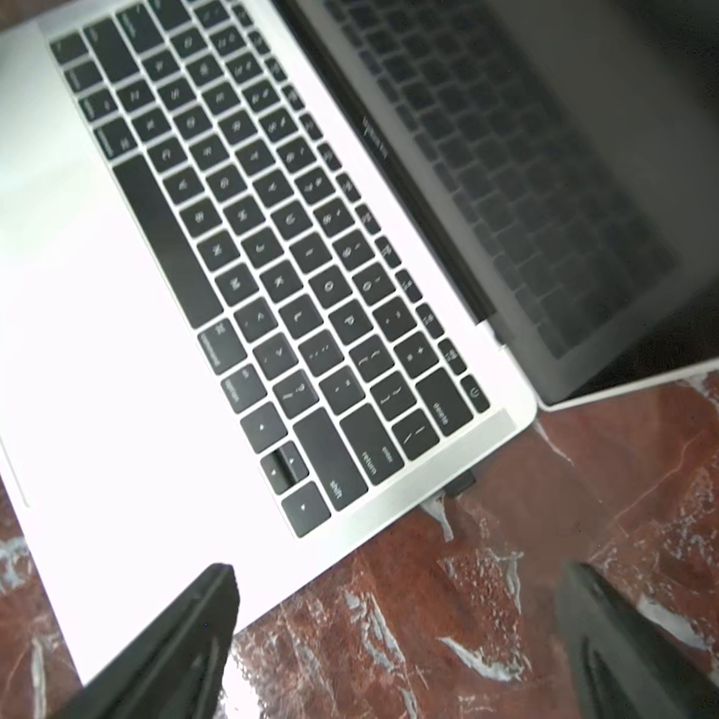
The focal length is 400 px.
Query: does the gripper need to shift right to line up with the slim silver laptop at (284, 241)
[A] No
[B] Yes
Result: A
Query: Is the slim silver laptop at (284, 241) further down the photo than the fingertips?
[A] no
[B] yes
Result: A
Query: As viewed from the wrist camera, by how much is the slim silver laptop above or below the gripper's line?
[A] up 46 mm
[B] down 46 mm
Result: A
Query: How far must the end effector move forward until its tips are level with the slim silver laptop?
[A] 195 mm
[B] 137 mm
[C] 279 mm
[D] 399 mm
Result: B
